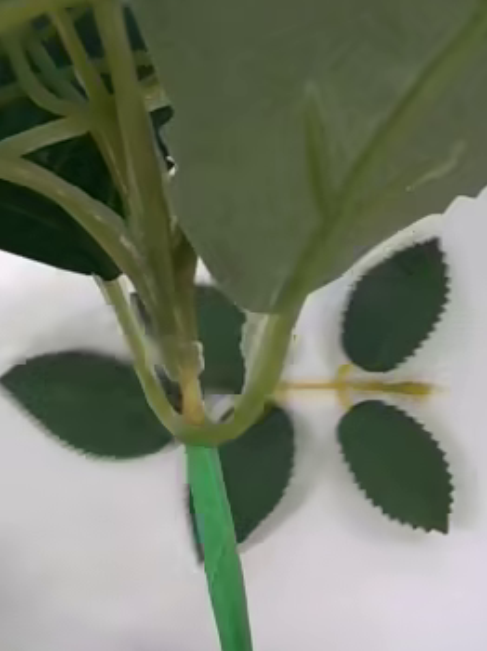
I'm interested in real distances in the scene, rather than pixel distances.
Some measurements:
Measure how far pixel 0,614 and pixel 82,497 are from each other.
Answer:
I'd say 5.6cm.
Estimate depth: pixel 430,438.
Answer:
About 22.5cm.
What depth would a depth sensor at the camera report for pixel 82,497?
Answer:
Estimated at 25.6cm.
Roughly how far is pixel 430,438 from pixel 147,557 in the actual scene?
Answer:
~10.5cm
Range to pixel 305,640?
Answer:
Somewhere near 23.7cm.
What's the distance from my viewpoint to pixel 147,557?
Answer:
Approximately 25.0cm.
